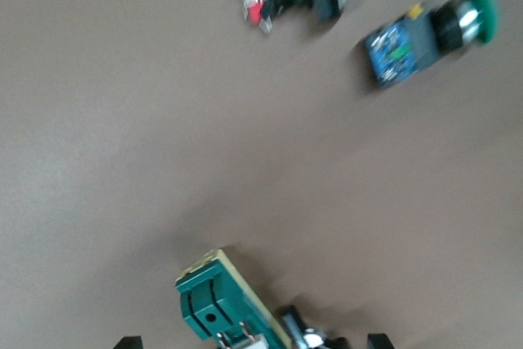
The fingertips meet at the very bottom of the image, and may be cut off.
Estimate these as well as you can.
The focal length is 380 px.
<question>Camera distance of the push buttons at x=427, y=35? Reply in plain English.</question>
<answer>Seen from the camera, the push buttons at x=427, y=35 lie at a depth of 0.238 m.</answer>
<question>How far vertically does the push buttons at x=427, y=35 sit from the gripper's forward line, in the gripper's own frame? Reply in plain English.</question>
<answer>The up/down offset of the push buttons at x=427, y=35 from the tool axis, in the gripper's frame, is 0.155 m up.</answer>
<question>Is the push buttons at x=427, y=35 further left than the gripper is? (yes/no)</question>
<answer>no</answer>
